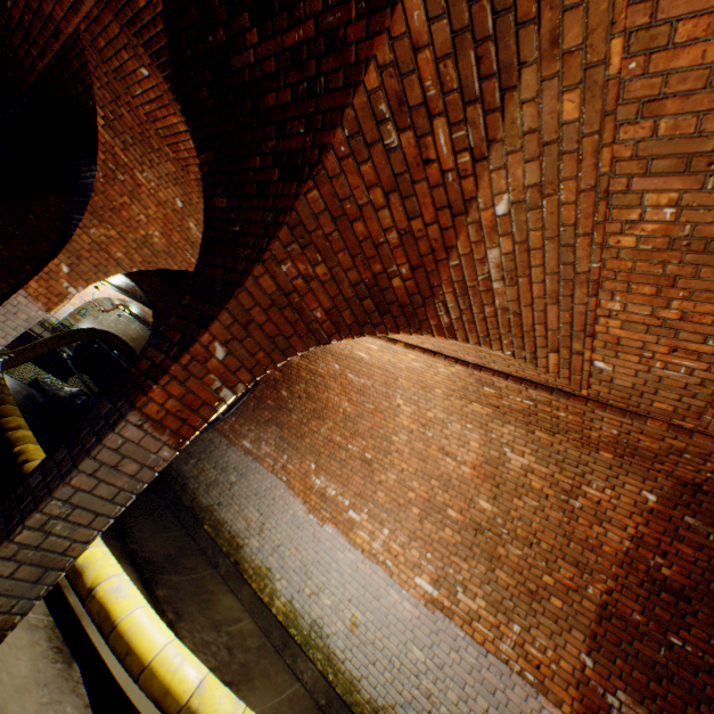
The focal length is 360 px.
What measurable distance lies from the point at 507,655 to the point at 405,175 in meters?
5.70

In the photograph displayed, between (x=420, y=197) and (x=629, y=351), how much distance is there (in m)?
2.05

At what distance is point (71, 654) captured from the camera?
351 cm

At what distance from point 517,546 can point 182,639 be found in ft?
15.5

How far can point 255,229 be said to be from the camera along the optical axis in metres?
2.55

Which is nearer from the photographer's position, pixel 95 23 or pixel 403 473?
pixel 95 23

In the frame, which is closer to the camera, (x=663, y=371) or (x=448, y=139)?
(x=448, y=139)

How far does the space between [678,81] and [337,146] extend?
1.60m

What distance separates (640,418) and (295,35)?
3.98 meters

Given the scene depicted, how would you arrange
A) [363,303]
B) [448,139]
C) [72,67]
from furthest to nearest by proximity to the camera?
1. [72,67]
2. [363,303]
3. [448,139]

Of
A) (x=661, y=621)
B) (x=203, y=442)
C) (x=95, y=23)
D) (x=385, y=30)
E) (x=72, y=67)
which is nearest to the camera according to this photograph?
(x=385, y=30)

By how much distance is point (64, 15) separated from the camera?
364 cm

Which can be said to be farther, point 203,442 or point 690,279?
point 203,442

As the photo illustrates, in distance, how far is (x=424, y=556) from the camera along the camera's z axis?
569 centimetres

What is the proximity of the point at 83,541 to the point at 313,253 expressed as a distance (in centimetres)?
238

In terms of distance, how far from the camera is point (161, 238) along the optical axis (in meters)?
6.01

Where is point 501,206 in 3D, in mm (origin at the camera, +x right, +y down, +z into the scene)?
(934, -973, 2344)

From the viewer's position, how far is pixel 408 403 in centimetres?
616

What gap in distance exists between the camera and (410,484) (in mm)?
6252

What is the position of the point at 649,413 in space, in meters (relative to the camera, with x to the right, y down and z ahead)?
(2.62, 0.51, 3.27)

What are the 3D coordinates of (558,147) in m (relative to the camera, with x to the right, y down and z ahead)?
(1.11, -1.15, 1.99)

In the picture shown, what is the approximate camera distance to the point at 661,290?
2.33 meters

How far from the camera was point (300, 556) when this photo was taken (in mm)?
6517
